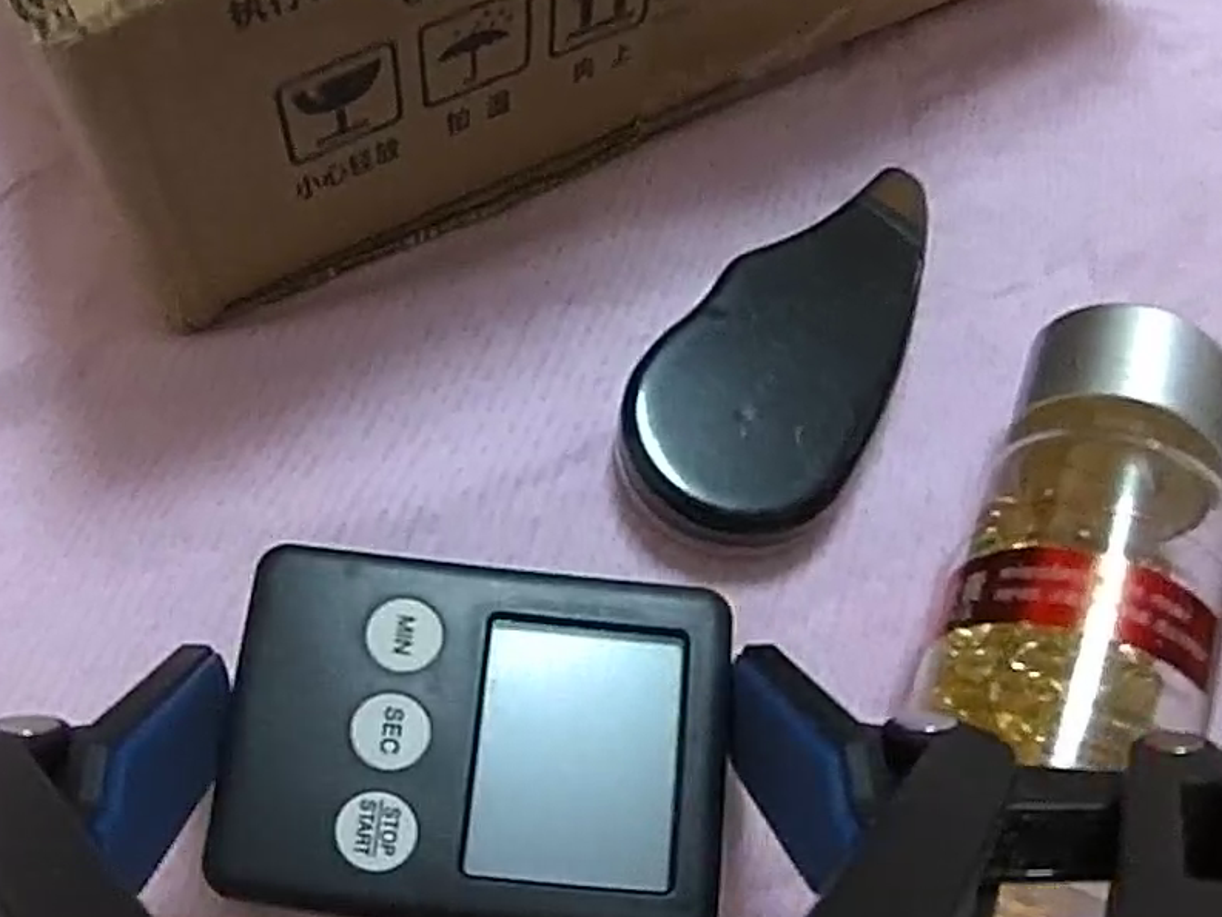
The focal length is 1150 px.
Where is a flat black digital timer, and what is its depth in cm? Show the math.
Pixel: (473, 740)
Edges: (226, 721), (724, 775)
Size in pixels = sqrt((724 - 226)**2 + (775 - 721)**2) = 501 px
Physical size ~ 6.6 cm
Distance from the camera = focal length * physical size / size in pixels = 1150 * 6.6 / 501 = 15.1 cm
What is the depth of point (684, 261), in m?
0.211
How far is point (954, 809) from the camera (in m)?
0.083
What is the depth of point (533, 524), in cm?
18.5
